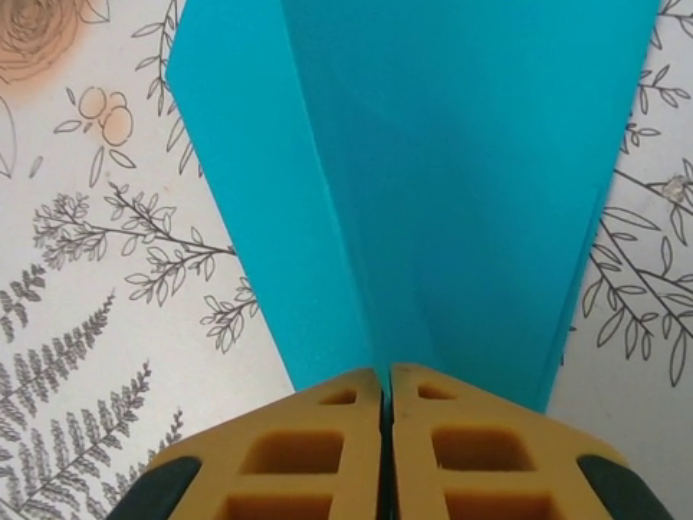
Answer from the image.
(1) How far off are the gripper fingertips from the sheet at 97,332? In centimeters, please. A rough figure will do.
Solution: 7
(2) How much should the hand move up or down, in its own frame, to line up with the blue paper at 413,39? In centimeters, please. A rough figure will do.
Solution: up 5
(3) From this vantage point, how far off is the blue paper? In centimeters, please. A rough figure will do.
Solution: 11
